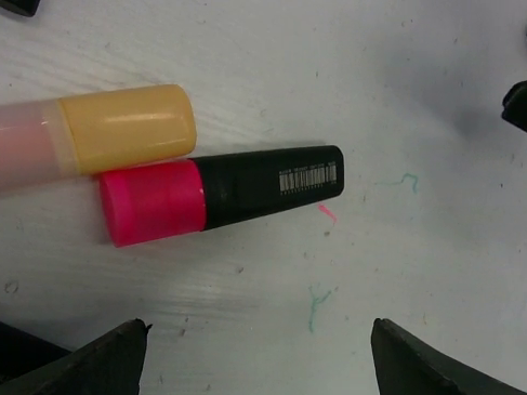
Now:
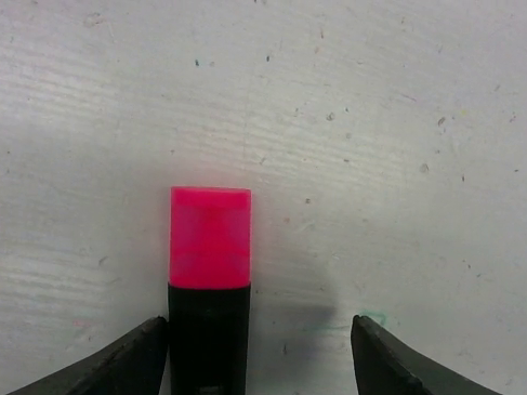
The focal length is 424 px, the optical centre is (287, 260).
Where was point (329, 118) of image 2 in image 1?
[402, 25]
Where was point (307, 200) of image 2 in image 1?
[386, 84]
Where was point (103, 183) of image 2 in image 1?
[269, 45]
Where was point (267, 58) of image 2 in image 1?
out of view
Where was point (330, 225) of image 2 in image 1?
[396, 106]
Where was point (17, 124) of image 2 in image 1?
out of view
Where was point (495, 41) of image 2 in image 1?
out of view
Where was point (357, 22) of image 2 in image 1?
out of view
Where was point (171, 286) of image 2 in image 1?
moved
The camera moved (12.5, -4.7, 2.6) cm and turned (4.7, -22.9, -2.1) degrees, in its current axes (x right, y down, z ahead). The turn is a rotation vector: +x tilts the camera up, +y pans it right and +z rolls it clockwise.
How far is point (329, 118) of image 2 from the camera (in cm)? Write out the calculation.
Match in image 1: (402, 25)
Lens distortion: small
Corrected for the turn = (402, 25) rotated by (-4.7, 22.9, 2.1) degrees = (618, 31)
Shift in x = 618 - 329 = 289 px
Pixels from centre = 618 - 287 = 331 px
Depth = (focal length · move right - pixels from centre · move ahead) / shift = (424 · 12.5 - 331 · 2.6) / 289 = (5300 - 860.6) / 289 = 4439.4 / 289 = 15.4 cm
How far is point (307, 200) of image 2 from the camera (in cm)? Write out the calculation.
Match in image 1: (386, 84)
Lens distortion: small
Corrected for the turn = (386, 84) rotated by (-4.7, 22.9, 2.1) degrees = (596, 101)
Shift in x = 596 - 307 = 289 px
Pixels from centre = 596 - 287 = 309 px
Depth = (focal length · move right - pixels from centre · move ahead) / shift = (424 · 12.5 - 309 · 2.6) / 289 = (5300 - 803.4) / 289 = 4496.6 / 289 = 15.6 cm
